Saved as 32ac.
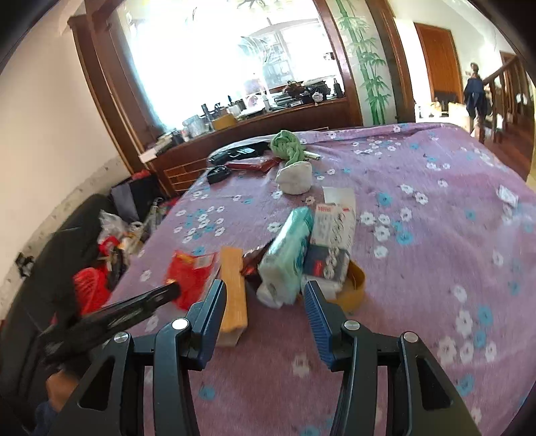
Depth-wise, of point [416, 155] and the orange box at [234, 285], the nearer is the orange box at [234, 285].
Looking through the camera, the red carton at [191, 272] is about 24.5 cm away.
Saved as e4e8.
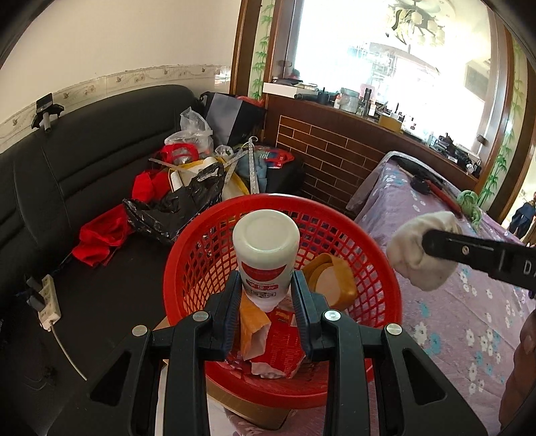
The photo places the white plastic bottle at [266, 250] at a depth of 8.4 cm.
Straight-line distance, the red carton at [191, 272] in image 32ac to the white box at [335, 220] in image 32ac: 18.1 cm.
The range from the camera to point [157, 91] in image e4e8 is 76.0 cm.
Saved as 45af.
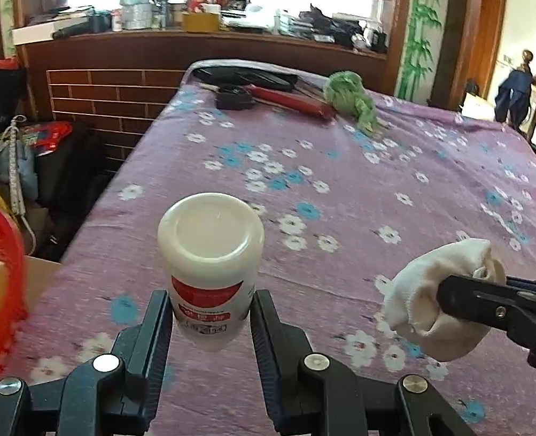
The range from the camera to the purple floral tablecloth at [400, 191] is 37.0 cm.
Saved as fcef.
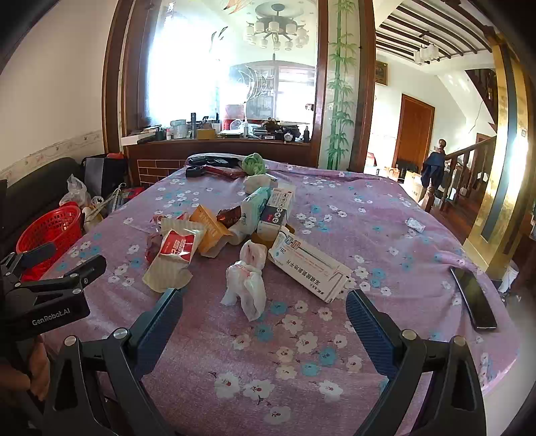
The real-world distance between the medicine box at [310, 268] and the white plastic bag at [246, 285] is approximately 9.5 cm.
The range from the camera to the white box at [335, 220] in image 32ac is 17.6 cm.
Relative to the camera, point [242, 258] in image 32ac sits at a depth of 22.8 cm.
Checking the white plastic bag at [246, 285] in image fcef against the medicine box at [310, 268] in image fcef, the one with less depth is the white plastic bag.
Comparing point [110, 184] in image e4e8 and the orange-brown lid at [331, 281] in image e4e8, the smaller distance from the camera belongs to the orange-brown lid at [331, 281] in image e4e8.
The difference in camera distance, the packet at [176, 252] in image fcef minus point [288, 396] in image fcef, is 11.0 cm.
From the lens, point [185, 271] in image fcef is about 24.2 cm away.
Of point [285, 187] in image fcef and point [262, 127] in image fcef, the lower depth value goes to point [285, 187] in image fcef.
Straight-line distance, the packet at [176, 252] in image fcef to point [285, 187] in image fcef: 20.7 cm.
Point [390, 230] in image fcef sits 41.0 cm from the camera.
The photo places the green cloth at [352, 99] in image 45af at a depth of 53.7 cm.
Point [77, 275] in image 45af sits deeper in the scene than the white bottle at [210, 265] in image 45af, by 11.8 cm.
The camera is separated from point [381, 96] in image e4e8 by 76.5 cm.
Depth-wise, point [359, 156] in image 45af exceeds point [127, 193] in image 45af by 14.4 cm.
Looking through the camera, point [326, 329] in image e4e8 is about 7.3 cm away.
